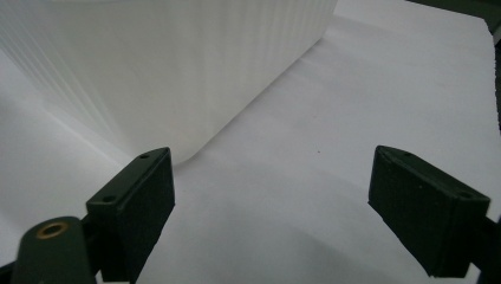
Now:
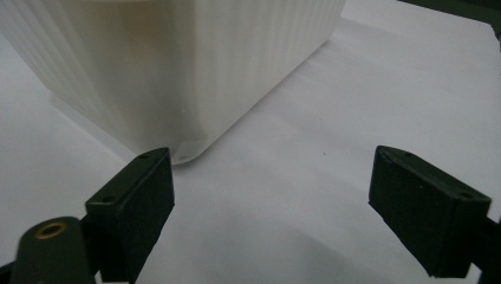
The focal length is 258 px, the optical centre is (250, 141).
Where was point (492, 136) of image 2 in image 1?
[486, 130]
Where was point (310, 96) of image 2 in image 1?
[304, 94]
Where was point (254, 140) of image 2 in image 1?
[249, 139]
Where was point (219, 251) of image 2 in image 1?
[214, 251]
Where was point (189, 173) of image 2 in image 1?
[185, 173]
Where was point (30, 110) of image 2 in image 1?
[23, 115]
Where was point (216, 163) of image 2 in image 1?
[211, 164]
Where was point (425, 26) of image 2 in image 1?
[419, 22]
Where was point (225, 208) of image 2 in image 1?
[220, 208]
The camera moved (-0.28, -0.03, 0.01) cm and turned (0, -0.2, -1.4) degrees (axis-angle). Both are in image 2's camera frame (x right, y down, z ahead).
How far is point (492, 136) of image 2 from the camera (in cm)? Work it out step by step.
In image 1: (486, 130)
Lens distortion: small
Corrected for the turn = (486, 130) rotated by (0, 0.2, 1.4) degrees = (488, 136)
Parallax in x = 488 - 492 = -4 px, too small to triangulate
Depth: about 17.7 cm
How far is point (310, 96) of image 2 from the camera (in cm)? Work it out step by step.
In image 1: (304, 94)
Lens distortion: small
Corrected for the turn = (304, 94) rotated by (0, 0.2, 1.4) degrees = (306, 95)
Parallax in x = 306 - 310 = -4 px, too small to triangulate
Depth: about 19.2 cm
